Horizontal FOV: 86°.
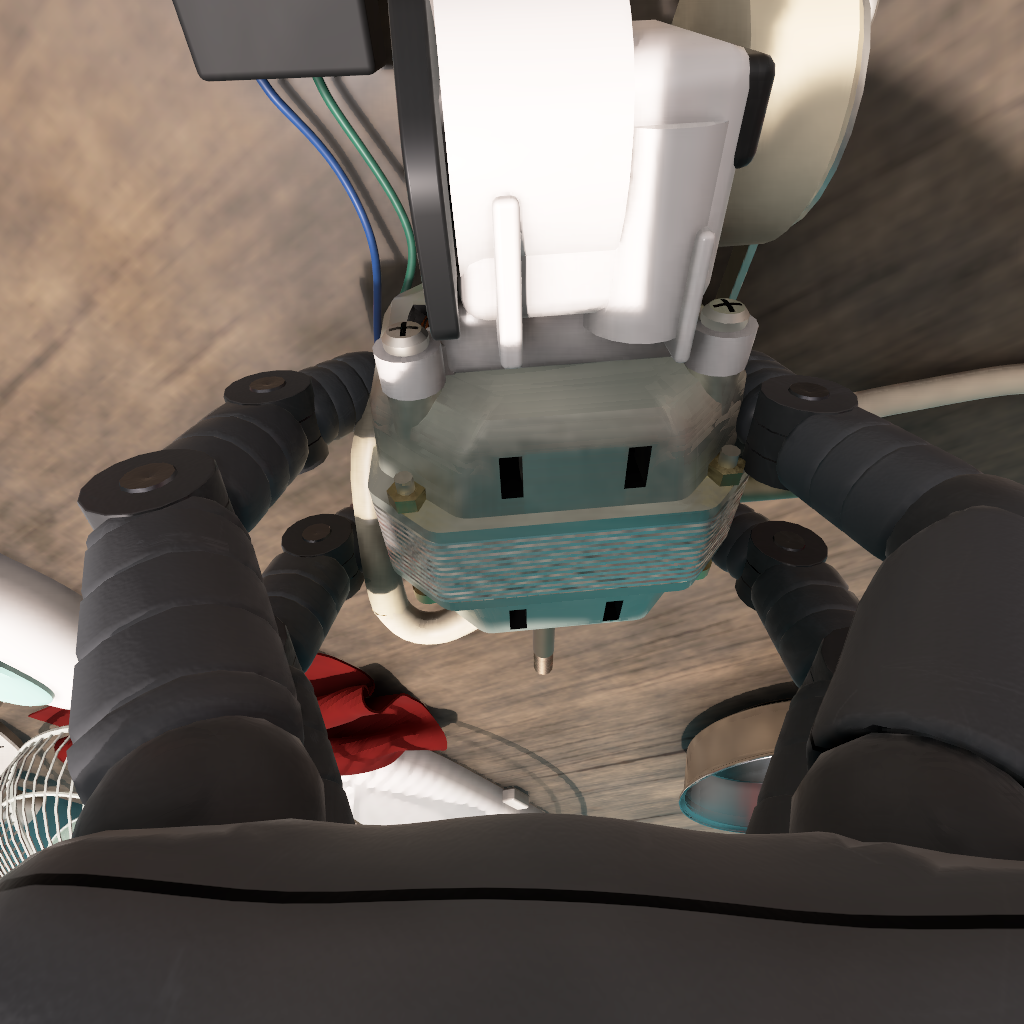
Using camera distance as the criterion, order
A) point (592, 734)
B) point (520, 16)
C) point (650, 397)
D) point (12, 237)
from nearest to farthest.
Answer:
point (520, 16) < point (650, 397) < point (12, 237) < point (592, 734)

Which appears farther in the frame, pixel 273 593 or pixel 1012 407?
pixel 1012 407

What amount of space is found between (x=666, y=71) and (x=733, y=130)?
0.45 inches

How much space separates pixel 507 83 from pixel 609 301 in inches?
1.20

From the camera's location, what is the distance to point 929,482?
0.246 ft

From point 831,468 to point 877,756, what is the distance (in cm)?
5.4

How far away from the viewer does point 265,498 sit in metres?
0.091

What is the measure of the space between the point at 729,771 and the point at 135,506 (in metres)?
0.398

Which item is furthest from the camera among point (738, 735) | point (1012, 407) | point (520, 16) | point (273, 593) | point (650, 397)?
point (738, 735)

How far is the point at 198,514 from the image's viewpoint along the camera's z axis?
0.232 ft

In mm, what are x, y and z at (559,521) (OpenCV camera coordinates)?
(9, 2, 99)

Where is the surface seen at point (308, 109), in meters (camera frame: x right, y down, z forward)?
(-0.046, -0.091, 0.123)

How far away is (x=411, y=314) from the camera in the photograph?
114 millimetres

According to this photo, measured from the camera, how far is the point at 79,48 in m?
0.116

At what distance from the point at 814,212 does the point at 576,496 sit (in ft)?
0.337

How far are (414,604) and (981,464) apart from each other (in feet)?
0.756

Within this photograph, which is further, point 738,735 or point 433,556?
point 738,735

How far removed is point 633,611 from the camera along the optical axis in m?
0.127

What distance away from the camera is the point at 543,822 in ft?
0.129

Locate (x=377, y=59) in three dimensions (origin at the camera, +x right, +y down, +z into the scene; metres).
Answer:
(-0.027, -0.090, 0.108)

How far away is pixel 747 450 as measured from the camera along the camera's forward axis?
0.105 metres

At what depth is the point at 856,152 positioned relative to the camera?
0.126 m

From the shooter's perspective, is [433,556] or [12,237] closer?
[433,556]
